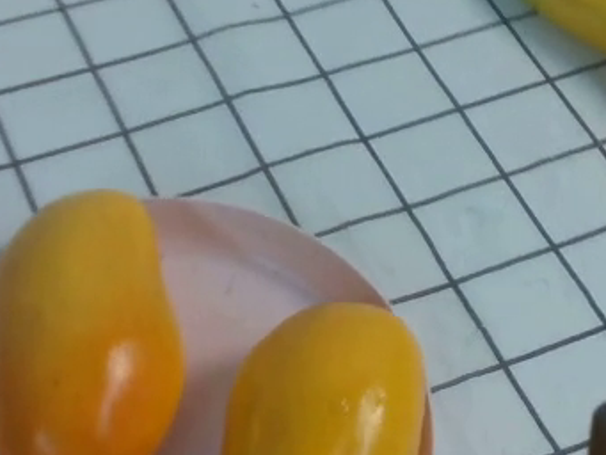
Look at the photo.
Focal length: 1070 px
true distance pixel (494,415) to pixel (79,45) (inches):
9.7
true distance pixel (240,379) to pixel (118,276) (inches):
2.1
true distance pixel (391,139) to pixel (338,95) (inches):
1.3
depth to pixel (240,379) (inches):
13.7
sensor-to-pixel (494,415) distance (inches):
15.4
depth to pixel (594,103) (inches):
18.7
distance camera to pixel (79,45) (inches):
19.1
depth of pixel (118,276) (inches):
13.8
